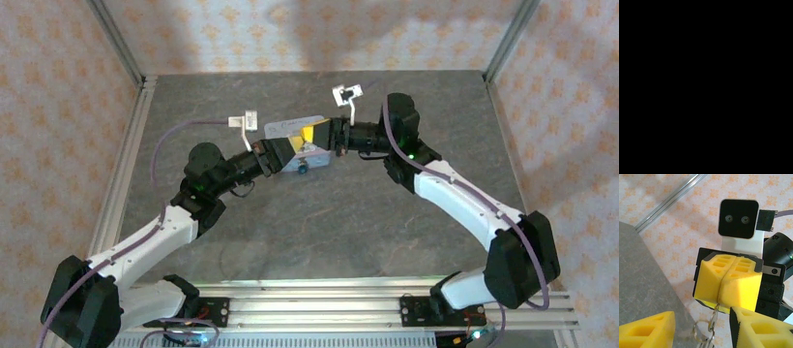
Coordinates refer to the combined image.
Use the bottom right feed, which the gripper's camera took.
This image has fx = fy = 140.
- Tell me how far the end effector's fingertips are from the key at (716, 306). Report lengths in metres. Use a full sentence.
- The key at (716, 306) lies roughly 0.011 m from the fingertips.
